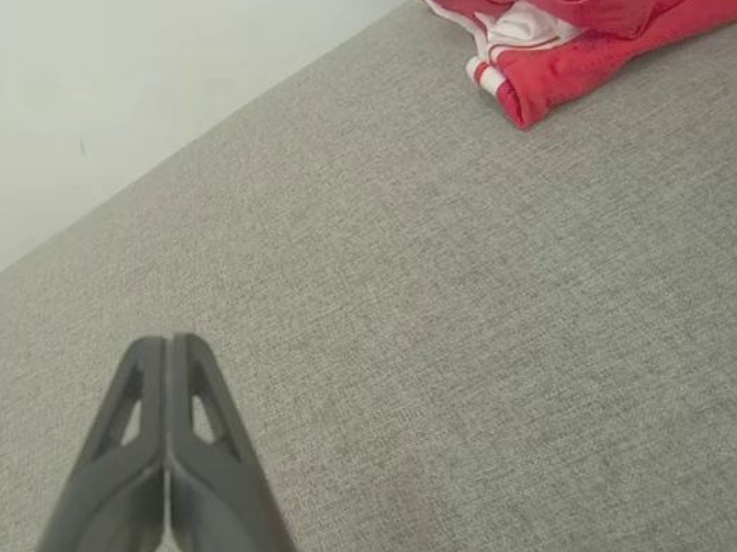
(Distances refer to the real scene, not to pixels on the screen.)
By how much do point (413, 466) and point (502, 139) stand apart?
14.3 centimetres

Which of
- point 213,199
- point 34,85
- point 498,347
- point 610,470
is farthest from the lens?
point 34,85

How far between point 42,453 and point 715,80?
280mm

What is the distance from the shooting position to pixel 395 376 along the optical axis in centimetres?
22.4

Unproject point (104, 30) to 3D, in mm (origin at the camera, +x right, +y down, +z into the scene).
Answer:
(-218, -207, 556)

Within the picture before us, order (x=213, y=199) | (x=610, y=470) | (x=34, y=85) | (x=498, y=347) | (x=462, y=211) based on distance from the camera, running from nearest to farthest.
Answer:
1. (x=610, y=470)
2. (x=498, y=347)
3. (x=462, y=211)
4. (x=213, y=199)
5. (x=34, y=85)

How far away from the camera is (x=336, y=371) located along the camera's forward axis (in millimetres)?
235

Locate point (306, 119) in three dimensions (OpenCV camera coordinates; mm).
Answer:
(-34, -85, 383)

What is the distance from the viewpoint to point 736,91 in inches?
10.13

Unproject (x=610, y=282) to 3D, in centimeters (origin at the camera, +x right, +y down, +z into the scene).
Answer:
(6.7, 0.3, 22.0)

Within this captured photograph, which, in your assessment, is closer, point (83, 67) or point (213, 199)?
point (213, 199)

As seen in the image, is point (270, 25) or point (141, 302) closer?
point (141, 302)

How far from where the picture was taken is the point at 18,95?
1.834 ft

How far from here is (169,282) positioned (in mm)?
316

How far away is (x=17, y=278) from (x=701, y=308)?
1.257ft

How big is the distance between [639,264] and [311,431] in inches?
4.22

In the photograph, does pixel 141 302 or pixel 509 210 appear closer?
pixel 509 210

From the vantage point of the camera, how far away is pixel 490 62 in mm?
303

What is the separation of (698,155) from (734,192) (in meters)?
0.020

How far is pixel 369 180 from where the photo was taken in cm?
30.5

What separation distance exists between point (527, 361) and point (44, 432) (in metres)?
0.197

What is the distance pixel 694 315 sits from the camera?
0.668 ft

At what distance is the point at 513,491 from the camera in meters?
0.184
